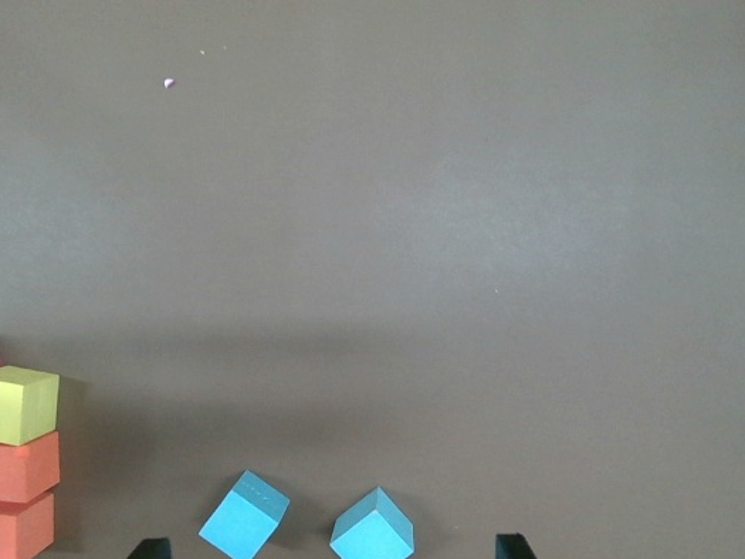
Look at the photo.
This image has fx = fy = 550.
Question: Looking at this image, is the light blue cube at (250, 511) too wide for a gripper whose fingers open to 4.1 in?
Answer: No

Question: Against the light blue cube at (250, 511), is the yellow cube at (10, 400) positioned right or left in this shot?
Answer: Left

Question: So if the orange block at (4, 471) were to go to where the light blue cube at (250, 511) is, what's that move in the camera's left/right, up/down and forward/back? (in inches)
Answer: Right by 9.8 in / down by 1.5 in / back by 0.1 in

